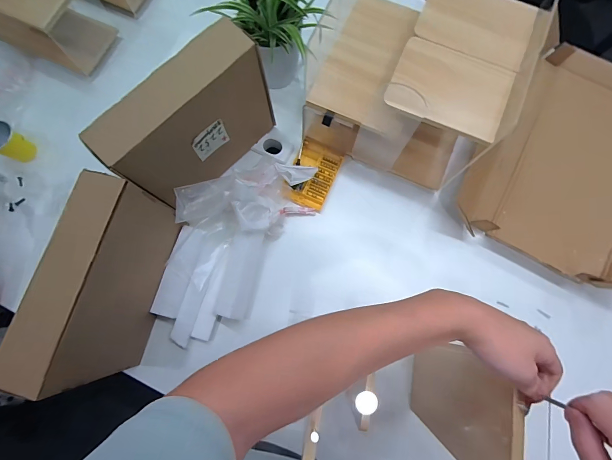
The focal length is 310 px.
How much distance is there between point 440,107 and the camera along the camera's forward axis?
1.769 feet

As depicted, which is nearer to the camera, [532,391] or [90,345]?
[532,391]

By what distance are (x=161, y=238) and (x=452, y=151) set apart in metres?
0.701

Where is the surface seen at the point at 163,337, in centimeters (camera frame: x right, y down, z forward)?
(-31.9, 24.1, 70.5)

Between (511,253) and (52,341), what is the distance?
89.6 centimetres

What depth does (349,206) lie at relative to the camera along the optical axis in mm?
776

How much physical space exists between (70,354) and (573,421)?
2.043 feet

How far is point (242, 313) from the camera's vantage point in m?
0.692

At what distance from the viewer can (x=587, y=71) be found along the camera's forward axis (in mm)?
812

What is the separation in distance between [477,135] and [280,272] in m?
0.484

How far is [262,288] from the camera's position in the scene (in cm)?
72.2

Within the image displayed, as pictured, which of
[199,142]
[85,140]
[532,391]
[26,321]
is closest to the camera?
[532,391]

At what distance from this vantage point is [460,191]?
750mm

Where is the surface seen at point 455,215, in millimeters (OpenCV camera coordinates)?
(357, -35, 751)

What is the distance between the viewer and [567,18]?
50.59 inches

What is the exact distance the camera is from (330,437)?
680 mm

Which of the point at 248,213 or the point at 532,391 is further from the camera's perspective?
the point at 248,213

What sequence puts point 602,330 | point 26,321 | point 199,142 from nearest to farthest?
point 26,321
point 199,142
point 602,330

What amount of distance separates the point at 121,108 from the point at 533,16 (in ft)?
2.515

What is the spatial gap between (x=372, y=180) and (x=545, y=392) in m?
0.542

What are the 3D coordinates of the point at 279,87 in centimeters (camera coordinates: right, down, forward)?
(-7.2, -38.1, 84.0)

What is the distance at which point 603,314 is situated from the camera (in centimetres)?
69.0

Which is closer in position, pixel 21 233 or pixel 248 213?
pixel 248 213
